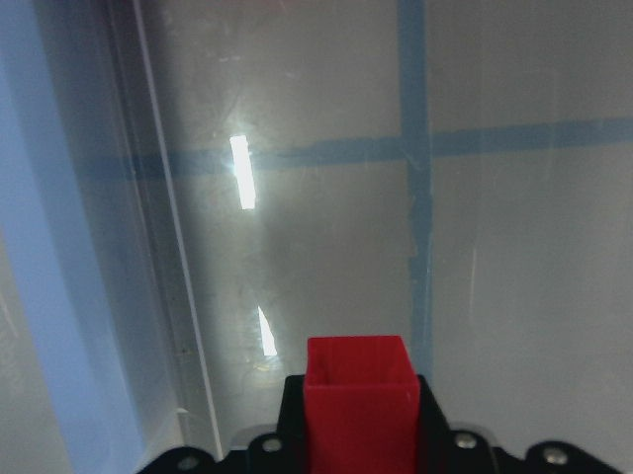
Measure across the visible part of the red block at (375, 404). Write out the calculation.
Real span ~ 3.0 cm
Edges: (305, 404), (418, 404)
Span in the image = 418 - 305 = 113 px
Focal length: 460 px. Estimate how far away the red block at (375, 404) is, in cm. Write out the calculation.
Depth = focal length * real span / span in the image = 460 * 3.0 / 113 = 12.2 cm
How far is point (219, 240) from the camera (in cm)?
19.4
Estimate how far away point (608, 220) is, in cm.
19.1
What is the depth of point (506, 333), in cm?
20.7
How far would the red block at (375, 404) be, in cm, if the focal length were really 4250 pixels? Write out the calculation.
Depth = focal length * real span / span in the image = 4250 * 3.0 / 113 = 112.8 cm
